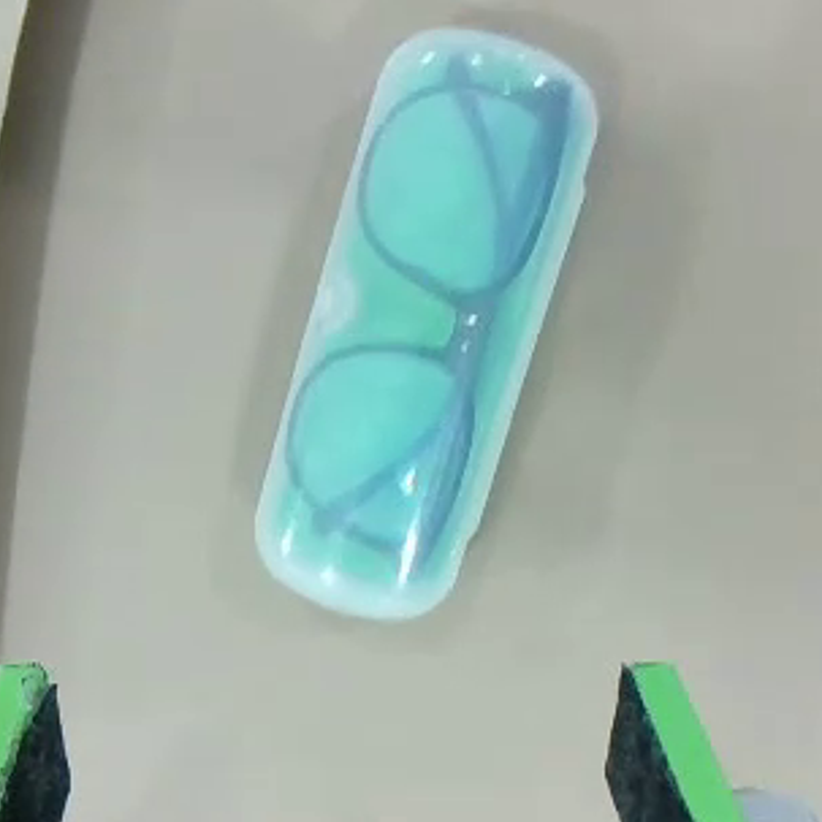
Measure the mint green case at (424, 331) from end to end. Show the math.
Real size ~ 16.4 cm
Edge pixels: (344, 610), (508, 42)
Size in pixels = sqrt((508 - 344)**2 + (610 - 42)**2) = 591 px
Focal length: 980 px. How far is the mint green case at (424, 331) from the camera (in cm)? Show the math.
Depth = focal length * real size / size in pixels = 980 * 16.4 / 591 = 27.2 cm
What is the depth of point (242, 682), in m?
0.317
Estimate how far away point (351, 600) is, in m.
0.277
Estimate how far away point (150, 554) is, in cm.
31.0
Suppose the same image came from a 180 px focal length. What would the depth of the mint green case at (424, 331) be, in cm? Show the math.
Depth = focal length * real size / size in pixels = 180 * 16.4 / 591 = 5.0 cm
